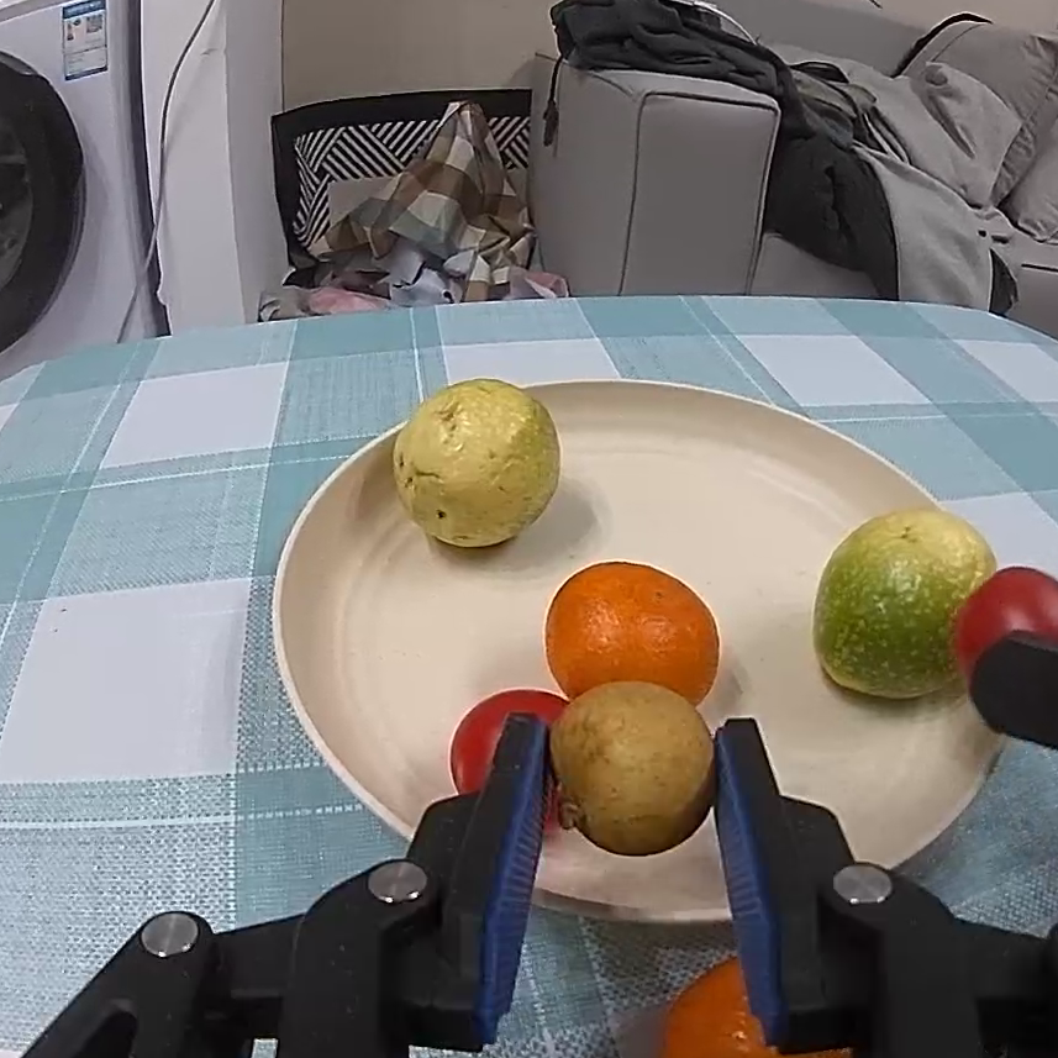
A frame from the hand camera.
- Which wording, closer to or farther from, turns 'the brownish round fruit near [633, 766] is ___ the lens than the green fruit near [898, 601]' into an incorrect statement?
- farther from
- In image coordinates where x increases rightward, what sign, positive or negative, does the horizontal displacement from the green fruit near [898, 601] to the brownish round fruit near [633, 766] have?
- negative
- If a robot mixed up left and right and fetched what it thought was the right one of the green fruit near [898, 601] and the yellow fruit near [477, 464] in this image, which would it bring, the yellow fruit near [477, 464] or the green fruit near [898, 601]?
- the yellow fruit
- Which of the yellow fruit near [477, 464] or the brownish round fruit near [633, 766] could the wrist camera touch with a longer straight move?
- the yellow fruit
